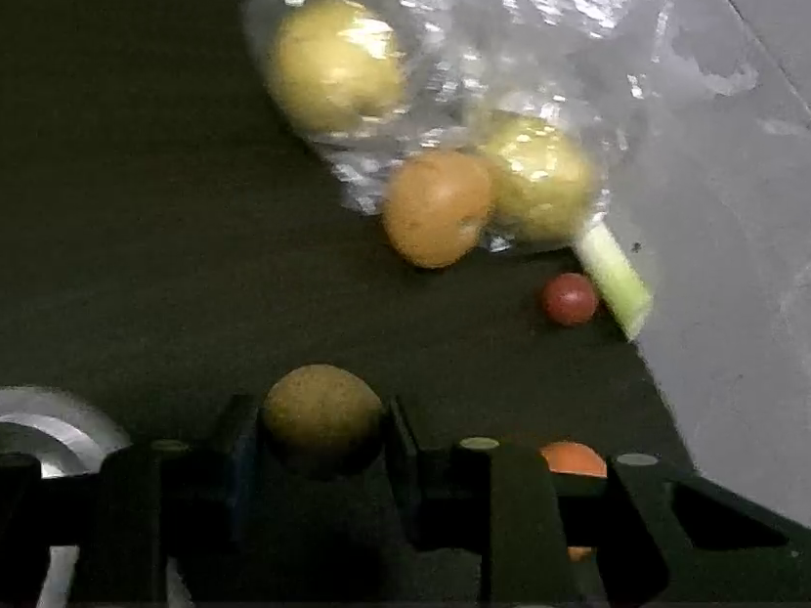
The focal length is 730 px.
Give me the width of the brownish round fruit at (440, 195), please. [cm] Answer: 4.4
Camera distance of the tiny red fruit at (570, 301), in cm? Answer: 31.2
Order the brownish round fruit at (440, 195) and the small round brown fruit at (320, 411) by distance to the camera: which is closest? Answer: small round brown fruit
